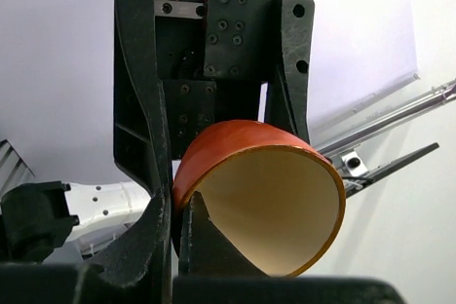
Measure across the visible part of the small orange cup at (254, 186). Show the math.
Real size ≈ 6.8 cm
Opposite edges: (191, 143), (333, 239)
Size in pixels = √((333 - 191)² + (239 - 143)²) = 171 px
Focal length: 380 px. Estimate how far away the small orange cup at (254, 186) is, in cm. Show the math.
Distance from the camera = focal length · real size / size in pixels = 380 · 6.8 / 171 = 15.1 cm
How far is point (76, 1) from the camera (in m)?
0.642
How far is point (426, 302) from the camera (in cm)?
125.2
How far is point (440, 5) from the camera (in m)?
0.795
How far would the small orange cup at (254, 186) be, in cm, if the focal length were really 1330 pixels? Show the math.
Distance from the camera = focal length · real size / size in pixels = 1330 · 6.8 / 171 = 52.9 cm
